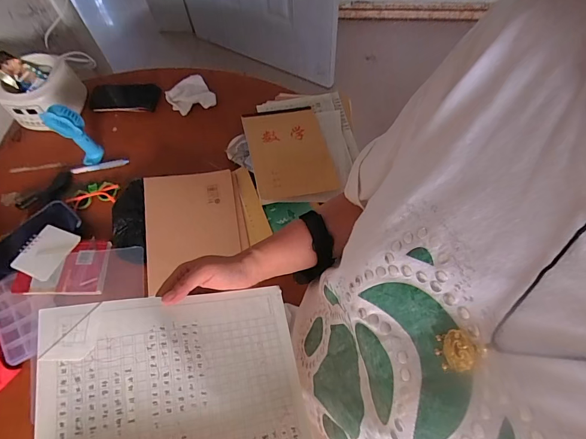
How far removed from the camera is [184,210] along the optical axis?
729mm

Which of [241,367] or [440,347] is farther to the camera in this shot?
[241,367]

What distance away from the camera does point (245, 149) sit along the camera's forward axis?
31.77 inches

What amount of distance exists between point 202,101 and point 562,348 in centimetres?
86.8

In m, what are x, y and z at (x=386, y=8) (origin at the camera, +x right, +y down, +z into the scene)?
(0.508, -1.145, 2.003)

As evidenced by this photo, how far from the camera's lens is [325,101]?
88.0 centimetres

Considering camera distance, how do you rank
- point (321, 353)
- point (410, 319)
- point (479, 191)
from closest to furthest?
point (479, 191) < point (410, 319) < point (321, 353)

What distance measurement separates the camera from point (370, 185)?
400 millimetres

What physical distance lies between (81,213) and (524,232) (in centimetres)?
79.6

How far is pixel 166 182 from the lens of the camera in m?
0.75

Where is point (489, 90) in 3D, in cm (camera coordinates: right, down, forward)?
(12.0, -7.9, 22.5)

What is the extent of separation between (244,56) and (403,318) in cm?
190.9

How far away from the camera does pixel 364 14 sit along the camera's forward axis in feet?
6.59

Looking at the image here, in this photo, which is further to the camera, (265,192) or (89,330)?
(265,192)

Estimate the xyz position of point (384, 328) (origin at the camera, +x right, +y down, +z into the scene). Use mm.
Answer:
(67, 81, 266)

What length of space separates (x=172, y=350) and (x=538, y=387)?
12.47 inches

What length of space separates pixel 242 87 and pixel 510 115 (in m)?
0.79

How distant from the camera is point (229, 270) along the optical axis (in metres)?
0.42

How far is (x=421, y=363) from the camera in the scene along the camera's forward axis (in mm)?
241

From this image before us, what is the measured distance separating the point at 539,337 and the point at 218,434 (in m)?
0.31

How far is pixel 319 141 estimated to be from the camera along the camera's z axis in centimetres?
83.1

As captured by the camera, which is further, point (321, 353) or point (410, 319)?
point (321, 353)

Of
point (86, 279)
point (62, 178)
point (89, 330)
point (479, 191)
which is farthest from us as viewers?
point (62, 178)
